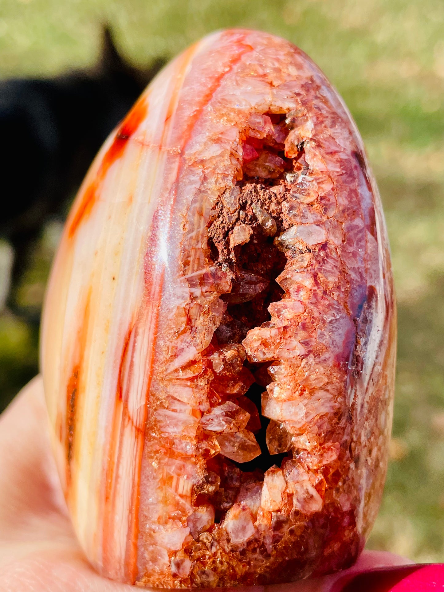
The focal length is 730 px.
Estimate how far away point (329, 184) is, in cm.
13.2
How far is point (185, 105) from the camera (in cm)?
13.7
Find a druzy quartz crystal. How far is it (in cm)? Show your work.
Pixel: (223, 328)
Edge pixels: (206, 585), (244, 30)
Apparent size = sqrt((244 - 206)^2 + (585 - 30)^2) = 556 px
Actual size: about 10.0 cm
Depth = focal length * actual size / apparent size = 730 * 10.0 / 556 = 13.1 cm
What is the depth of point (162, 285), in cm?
12.7
